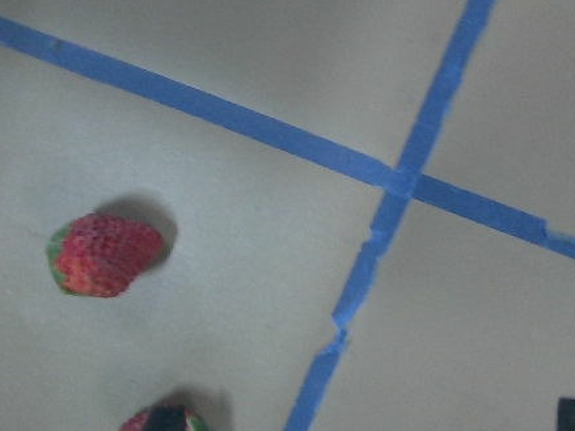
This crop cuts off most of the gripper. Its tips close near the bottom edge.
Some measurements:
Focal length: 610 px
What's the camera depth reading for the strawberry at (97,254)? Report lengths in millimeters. 212
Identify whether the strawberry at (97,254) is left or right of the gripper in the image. left
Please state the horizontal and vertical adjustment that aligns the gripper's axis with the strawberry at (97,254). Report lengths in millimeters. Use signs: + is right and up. (-91, 32)
